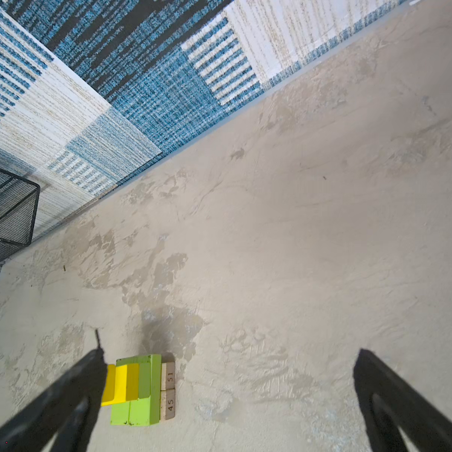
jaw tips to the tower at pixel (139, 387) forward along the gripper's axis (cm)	9.8
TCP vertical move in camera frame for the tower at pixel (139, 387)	down
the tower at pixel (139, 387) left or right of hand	left
